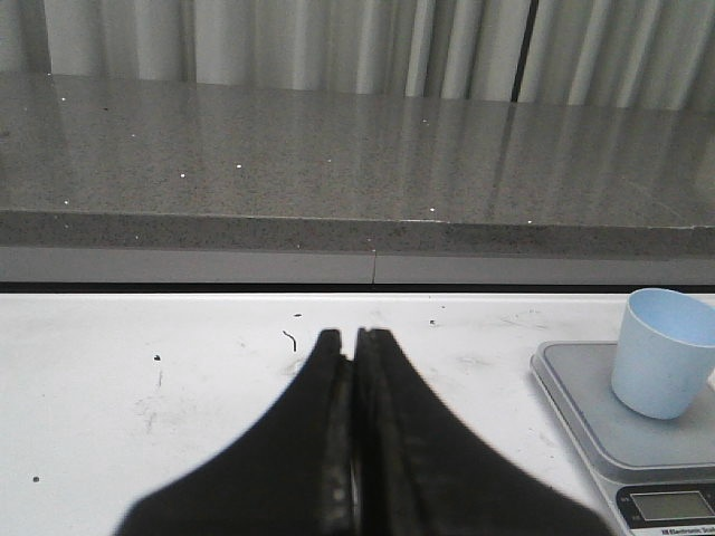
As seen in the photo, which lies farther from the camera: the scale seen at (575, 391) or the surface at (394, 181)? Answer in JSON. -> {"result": "surface at (394, 181)"}
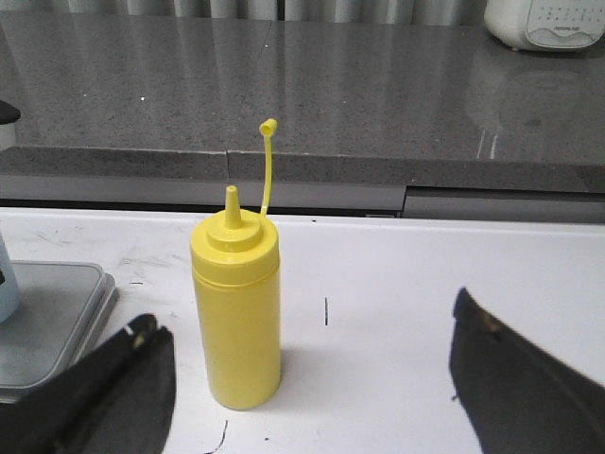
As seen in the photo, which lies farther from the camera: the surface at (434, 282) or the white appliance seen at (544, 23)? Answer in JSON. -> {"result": "white appliance seen at (544, 23)"}
